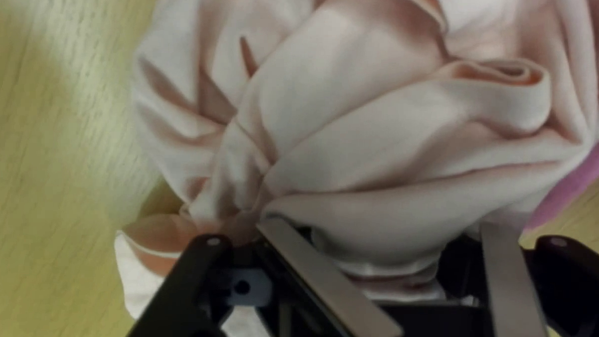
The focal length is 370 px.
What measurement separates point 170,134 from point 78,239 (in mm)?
97

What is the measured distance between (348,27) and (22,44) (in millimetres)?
137

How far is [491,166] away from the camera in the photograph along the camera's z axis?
11.6cm

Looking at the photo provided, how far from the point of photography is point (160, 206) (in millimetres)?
187

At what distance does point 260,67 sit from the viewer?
0.437 feet

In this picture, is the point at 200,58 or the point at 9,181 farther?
the point at 9,181

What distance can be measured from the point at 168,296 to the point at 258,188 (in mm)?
63

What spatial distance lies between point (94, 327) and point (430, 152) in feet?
0.745

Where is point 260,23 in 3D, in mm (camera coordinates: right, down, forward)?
(-14, -53, 134)

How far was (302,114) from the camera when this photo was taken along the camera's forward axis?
0.430 ft

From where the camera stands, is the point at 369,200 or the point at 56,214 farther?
the point at 56,214

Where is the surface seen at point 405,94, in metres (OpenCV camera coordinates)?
(0.034, -0.024, 0.118)

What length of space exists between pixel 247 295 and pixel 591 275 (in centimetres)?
9.6

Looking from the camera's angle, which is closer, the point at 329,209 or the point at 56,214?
the point at 329,209

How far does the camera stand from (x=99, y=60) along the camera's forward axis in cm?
15.5

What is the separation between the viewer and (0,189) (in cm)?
18.4

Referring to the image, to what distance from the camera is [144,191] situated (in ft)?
0.601

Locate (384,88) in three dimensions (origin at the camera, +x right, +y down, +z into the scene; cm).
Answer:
(2.9, -2.7, 12.5)

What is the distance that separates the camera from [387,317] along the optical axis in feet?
0.260

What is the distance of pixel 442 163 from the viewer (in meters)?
0.118

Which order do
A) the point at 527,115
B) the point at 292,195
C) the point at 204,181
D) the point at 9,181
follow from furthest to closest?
the point at 9,181 > the point at 204,181 > the point at 292,195 > the point at 527,115

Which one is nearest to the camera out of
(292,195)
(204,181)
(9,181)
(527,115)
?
(527,115)

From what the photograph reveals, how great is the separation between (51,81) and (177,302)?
12.8 centimetres
